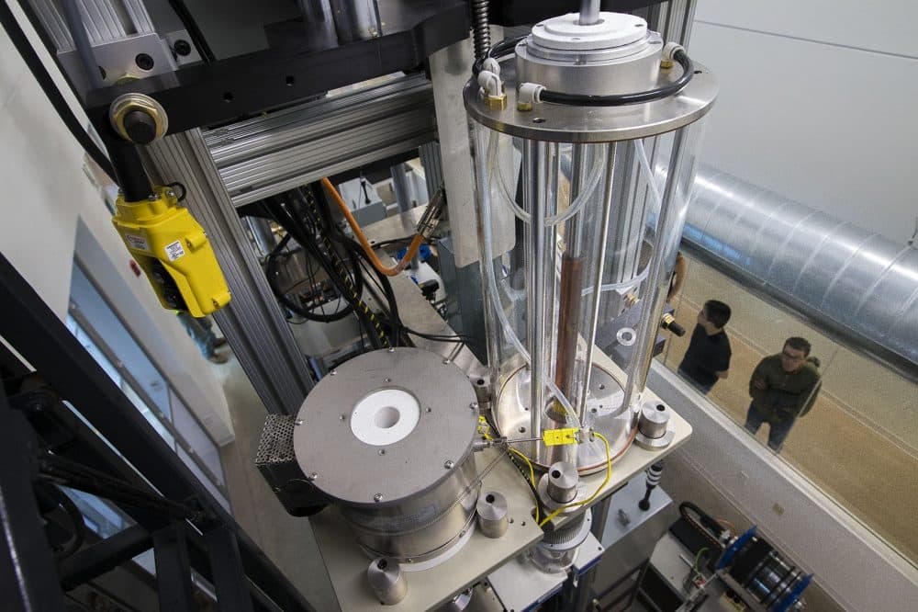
In this picture, how far from the camera is the stainless steel base plate? Use inches.
It's 38.9 in away.

How much further from the lens than the circular metal disc near column 595, row 117 is the vertical shaft near column 536, row 276? Use inches.
5.6 in behind.

Is the clear acrylic cylinder more remote from the camera than the spot at pixel column 625, row 281?
No

Find out if the black cable near column 627, row 96 is farther than 20 in from the camera
Yes

the camera and the spot at pixel column 834, row 260 more than 30 in apart?
Yes

